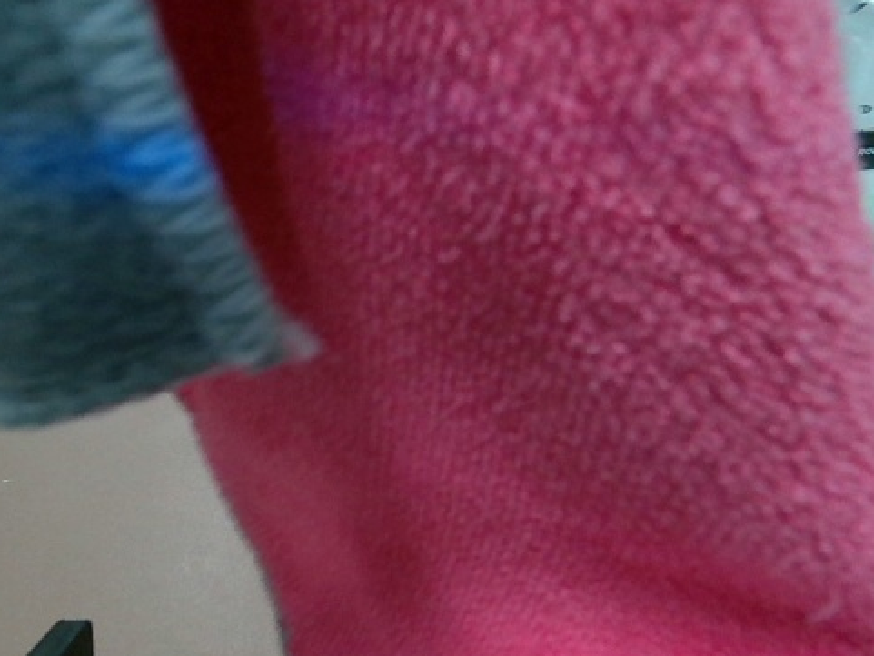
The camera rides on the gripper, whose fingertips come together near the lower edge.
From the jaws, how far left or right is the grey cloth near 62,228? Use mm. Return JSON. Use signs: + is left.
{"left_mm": 19}
